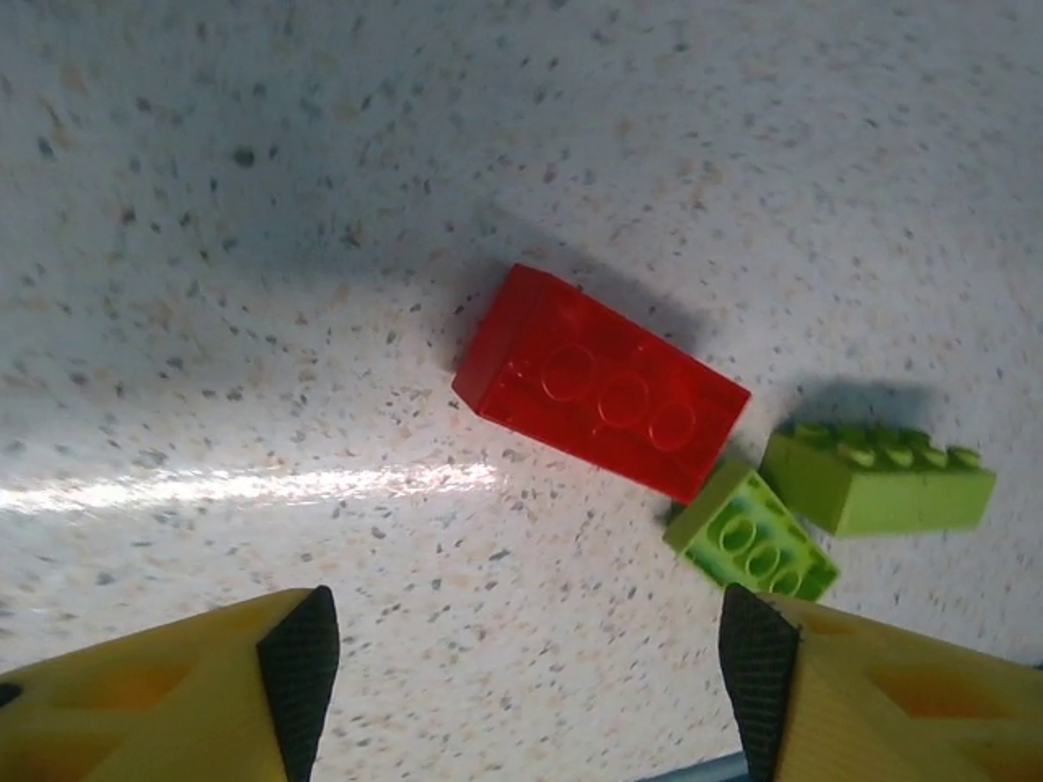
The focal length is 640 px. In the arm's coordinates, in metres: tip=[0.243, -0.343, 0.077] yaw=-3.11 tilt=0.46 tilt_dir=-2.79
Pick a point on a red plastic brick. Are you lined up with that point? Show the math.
Red plastic brick: pixel (556, 367)
Where the gripper would land: (414, 453)
Error right in the picture ~ 0.025 m
Error up in the picture ~ 0.024 m
Picture right, in the arm's axes = (cos(yaw), sin(yaw)) = (cos(-3.11), sin(-3.11)) = (-1.000, -0.032)
Picture up, in the arm's axes = (-sin(yaw), cos(yaw)) = (0.032, -1.000)
Move = error right * picture right + error up * picture up = 0.025 * (-1.000, -0.032) + 0.024 * (0.032, -1.000) = (-0.024, -0.025) m
New position = tip + move = (0.243, -0.343) + (-0.024, -0.025) = (0.219, -0.368) m
Distance to move = sqrt((-0.024)**2 + (-0.025)**2) = 0.035 m
Lined up (within 0.02 m)? 0.035 >= 0.02, so no
